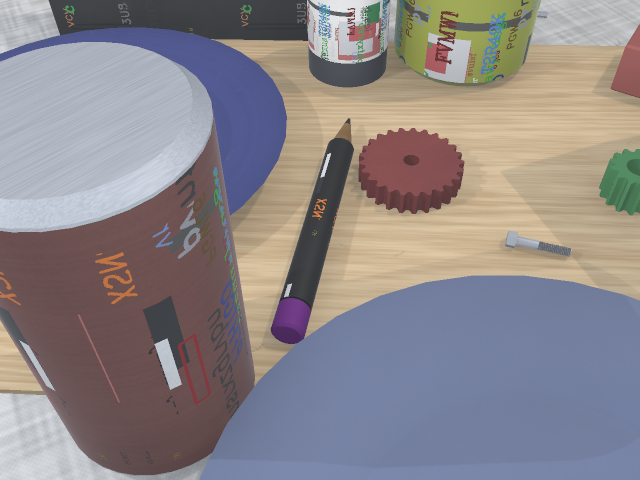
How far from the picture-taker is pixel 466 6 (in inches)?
12.82

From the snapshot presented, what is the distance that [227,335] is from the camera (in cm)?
19.1

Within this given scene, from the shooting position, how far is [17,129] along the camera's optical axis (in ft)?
0.477

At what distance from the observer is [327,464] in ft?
0.692

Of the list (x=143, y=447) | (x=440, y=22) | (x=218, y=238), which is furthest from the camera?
(x=440, y=22)

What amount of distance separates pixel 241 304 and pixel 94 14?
0.878ft

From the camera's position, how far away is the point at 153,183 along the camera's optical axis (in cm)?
13.7

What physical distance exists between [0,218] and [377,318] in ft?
0.471

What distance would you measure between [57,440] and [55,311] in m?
0.101

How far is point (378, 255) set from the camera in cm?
28.2

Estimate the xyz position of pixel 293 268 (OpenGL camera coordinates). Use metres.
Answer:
(-0.010, -0.011, -0.262)

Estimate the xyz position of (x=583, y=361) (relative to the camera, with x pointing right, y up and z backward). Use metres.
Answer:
(0.092, -0.042, -0.234)

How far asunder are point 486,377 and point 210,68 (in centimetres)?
21.9

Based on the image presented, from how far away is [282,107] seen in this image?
12.78 inches

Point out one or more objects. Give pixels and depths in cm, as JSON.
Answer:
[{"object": "bolt", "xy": [535, 244], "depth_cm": 27.9}, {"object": "can", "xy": [121, 253], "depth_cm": 14.1}]

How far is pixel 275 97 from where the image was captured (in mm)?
331

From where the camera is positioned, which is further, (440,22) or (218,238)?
(440,22)
